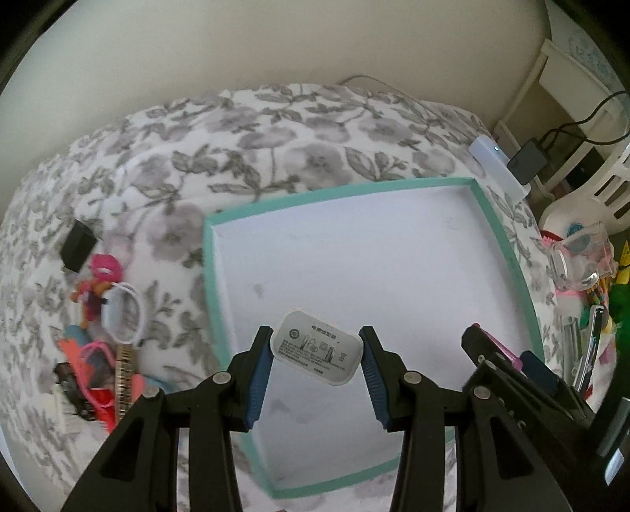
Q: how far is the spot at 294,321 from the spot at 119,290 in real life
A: Roughly 18.6 centimetres.
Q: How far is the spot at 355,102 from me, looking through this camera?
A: Roughly 29.8 centimetres.
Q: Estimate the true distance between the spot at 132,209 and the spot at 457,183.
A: Roughly 37.4 centimetres.
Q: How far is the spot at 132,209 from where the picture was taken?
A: Roughly 21.5 centimetres.
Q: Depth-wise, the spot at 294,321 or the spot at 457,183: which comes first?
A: The spot at 294,321.
